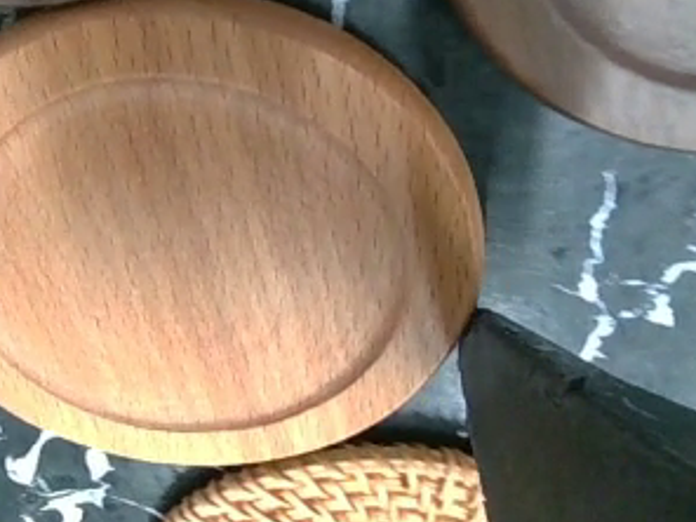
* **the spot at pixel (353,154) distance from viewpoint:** 13 cm
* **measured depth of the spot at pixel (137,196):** 13 cm
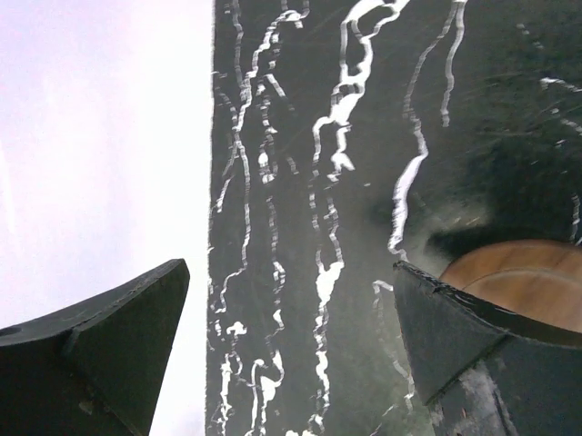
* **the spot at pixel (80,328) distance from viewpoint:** 8 cm
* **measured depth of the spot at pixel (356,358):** 20 cm
